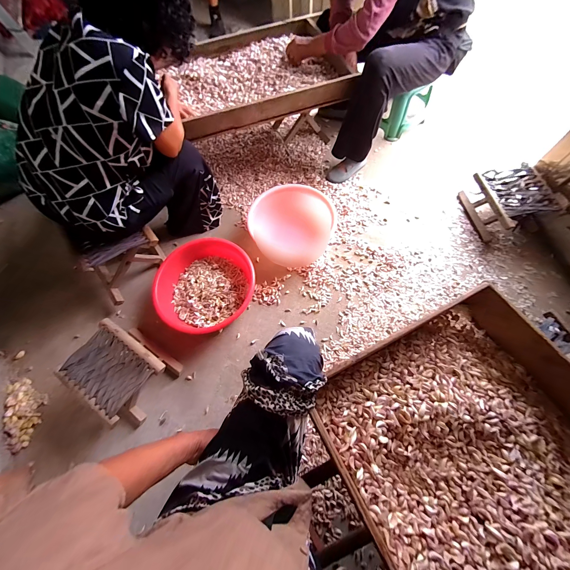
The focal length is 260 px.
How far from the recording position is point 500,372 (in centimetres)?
55.7

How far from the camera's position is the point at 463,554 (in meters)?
0.44

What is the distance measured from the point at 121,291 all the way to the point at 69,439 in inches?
20.80

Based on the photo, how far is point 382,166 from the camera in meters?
1.26

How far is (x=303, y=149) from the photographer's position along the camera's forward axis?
1322mm

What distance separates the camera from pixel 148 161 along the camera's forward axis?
2.581 ft

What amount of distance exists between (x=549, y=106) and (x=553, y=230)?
691 millimetres

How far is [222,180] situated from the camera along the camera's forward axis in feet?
4.14

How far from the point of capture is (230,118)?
0.95 metres

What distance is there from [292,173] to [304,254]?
472 mm

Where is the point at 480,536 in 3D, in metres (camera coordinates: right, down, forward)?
(0.344, 0.443, 0.449)

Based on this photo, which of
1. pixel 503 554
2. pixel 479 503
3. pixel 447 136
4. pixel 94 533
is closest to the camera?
pixel 94 533

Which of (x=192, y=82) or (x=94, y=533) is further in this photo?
(x=192, y=82)

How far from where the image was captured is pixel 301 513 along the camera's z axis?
0.45 m

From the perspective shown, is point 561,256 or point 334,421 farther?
point 561,256

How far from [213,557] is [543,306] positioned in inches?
47.40

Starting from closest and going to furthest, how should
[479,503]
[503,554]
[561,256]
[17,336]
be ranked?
[503,554], [479,503], [561,256], [17,336]

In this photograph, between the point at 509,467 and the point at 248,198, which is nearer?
the point at 509,467

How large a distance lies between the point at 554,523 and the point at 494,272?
31.52 inches

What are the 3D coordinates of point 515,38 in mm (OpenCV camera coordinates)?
(1467, -1566, 1620)

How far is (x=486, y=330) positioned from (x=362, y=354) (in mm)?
333

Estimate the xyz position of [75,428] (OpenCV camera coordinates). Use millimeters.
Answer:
(-712, 486, 866)

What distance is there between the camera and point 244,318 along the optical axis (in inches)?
39.26
